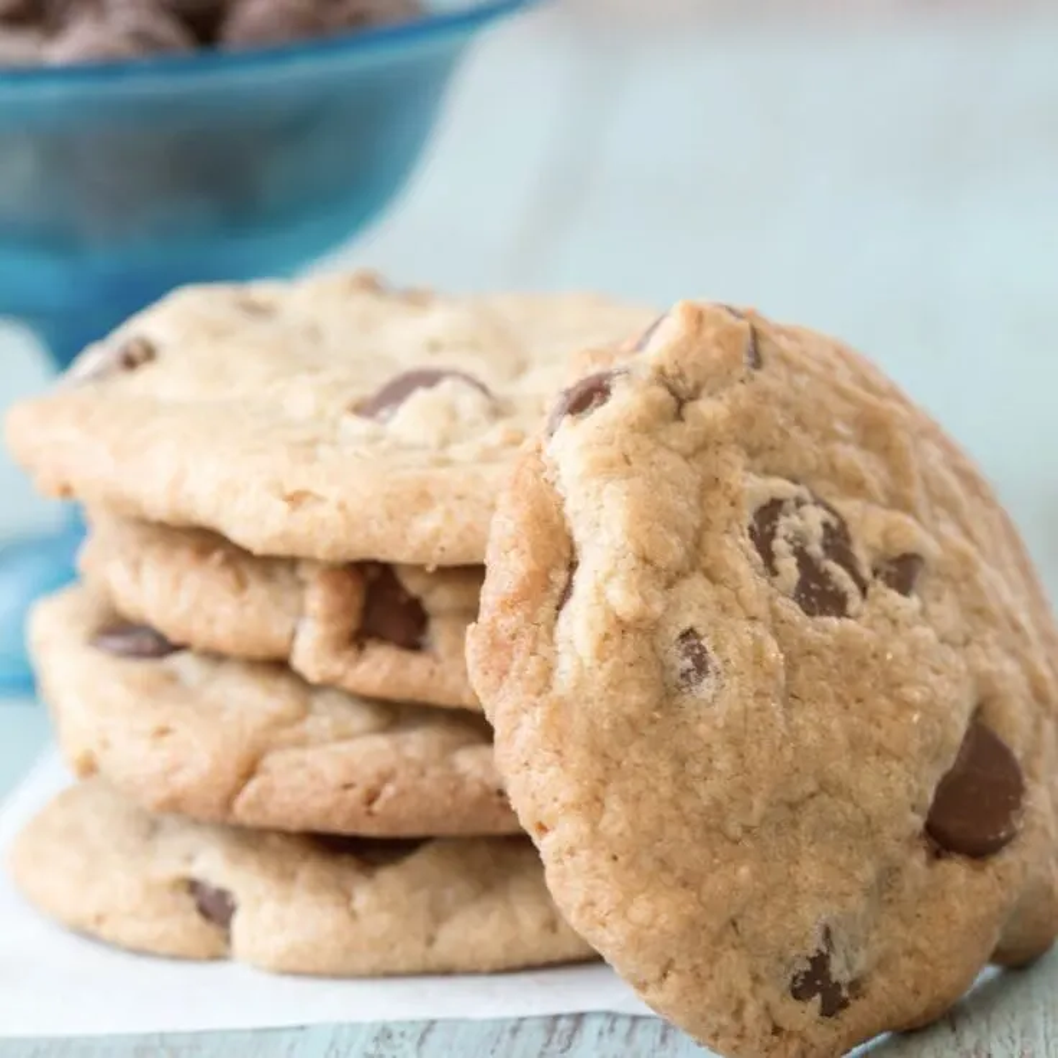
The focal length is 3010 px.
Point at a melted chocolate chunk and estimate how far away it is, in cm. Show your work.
Pixel: (978, 798)
Endpoints: (963, 855), (993, 731)
Size in the image = sqrt((993 - 963)**2 + (855 - 731)**2) = 128 px
Actual size ~ 1.2 cm
Distance from the camera = focal length * actual size / size in the image = 3010 * 1.2 / 128 = 28.2 cm
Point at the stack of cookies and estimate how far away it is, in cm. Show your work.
Pixel: (291, 626)
Endpoints: (268, 966), (320, 281)
Size in the image = sqrt((320 - 268)**2 + (966 - 281)**2) = 687 px
Actual size ~ 7.4 cm
Distance from the camera = focal length * actual size / size in the image = 3010 * 7.4 / 687 = 32.4 cm
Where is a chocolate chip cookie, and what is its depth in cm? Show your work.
Pixel: (314, 413)
Endpoints: (12, 444), (647, 318)
Size in the image = sqrt((647 - 12)**2 + (444 - 318)**2) = 647 px
Actual size ~ 7.1 cm
Distance from the camera = focal length * actual size / size in the image = 3010 * 7.1 / 647 = 33.0 cm
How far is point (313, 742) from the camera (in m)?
0.32
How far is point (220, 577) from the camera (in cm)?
32.3
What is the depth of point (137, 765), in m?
0.32
